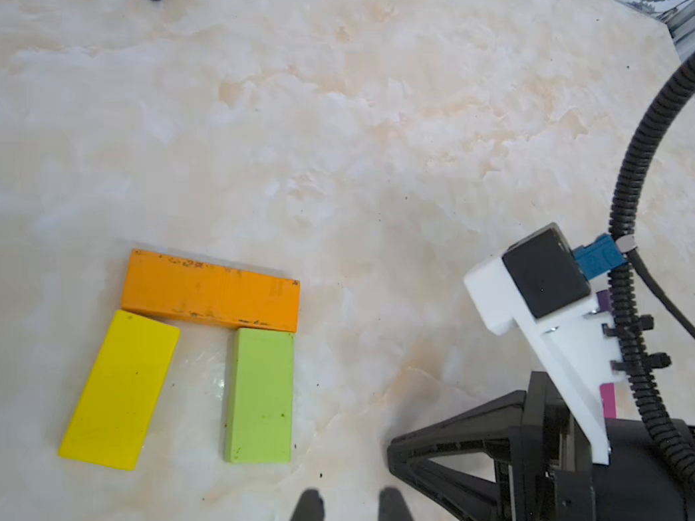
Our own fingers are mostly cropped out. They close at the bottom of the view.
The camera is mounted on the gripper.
Operator: Are the gripper and the yellow block at x=120, y=391 aligned to within 50 mm? Reply YES or NO.
Robot: NO
Operator: My fingers vs the orange block at x=212, y=291: how far apart, left to right?
Robot: Compared with the fingertips, the orange block at x=212, y=291 sits off to the side by 71 mm left.
Operator: From the fingertips, how far forward (along the gripper axis) is the yellow block at x=120, y=391?
Robot: The fingertips would draw even with the yellow block at x=120, y=391 after a forward move of 88 mm.
Operator: how far to the lime green block at x=260, y=397 from the fingertips
Robot: Distance from the claw tips to the lime green block at x=260, y=397 is estimated at 134 mm.
